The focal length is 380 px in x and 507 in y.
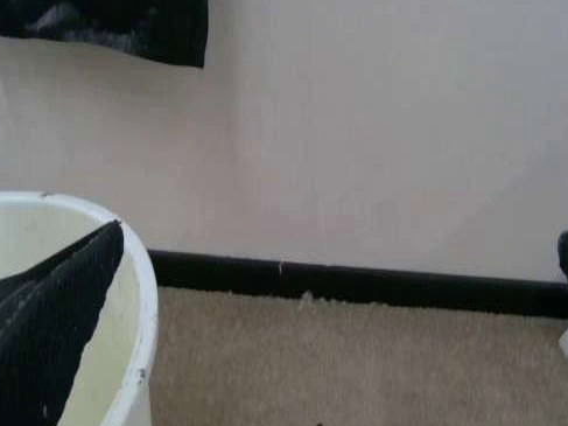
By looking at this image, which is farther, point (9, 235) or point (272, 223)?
point (272, 223)

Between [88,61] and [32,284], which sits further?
[88,61]

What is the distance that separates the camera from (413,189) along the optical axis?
54.2cm

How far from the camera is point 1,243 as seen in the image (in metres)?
0.300

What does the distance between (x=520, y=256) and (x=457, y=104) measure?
0.739ft

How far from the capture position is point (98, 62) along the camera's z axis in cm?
50.5

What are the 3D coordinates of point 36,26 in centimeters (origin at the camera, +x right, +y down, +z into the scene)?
(-29.2, -16.6, 44.6)

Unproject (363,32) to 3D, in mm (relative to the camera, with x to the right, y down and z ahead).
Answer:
(100, -171, 465)

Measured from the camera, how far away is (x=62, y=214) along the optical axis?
0.294 metres

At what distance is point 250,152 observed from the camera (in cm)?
54.1

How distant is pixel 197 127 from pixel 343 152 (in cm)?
20.7

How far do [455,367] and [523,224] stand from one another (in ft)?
0.623

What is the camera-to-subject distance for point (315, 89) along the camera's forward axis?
19.58 inches

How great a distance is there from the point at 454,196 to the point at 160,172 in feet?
1.422

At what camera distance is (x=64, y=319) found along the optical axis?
77mm

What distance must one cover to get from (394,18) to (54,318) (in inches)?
18.34

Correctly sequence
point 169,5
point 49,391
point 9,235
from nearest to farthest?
point 49,391 → point 9,235 → point 169,5

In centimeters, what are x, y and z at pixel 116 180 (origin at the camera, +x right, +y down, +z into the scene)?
(-25.3, -3.8, 57.4)

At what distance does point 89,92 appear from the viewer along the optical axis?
52.3 cm

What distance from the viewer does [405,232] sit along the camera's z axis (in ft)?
1.873

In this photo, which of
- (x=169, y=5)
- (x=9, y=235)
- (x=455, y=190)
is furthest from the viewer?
(x=455, y=190)

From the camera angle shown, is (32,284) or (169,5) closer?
(32,284)

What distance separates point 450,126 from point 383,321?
0.794 ft
